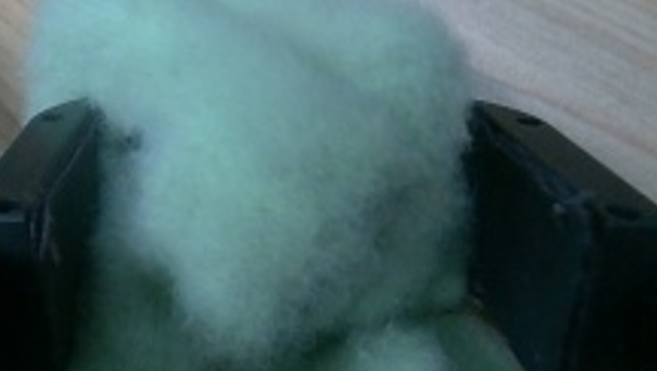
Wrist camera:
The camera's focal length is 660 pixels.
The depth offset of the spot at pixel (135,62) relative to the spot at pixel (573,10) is -39 millimeters.
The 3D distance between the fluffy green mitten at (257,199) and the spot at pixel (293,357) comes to 20 millimeters.
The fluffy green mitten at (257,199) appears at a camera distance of 75 millimeters.
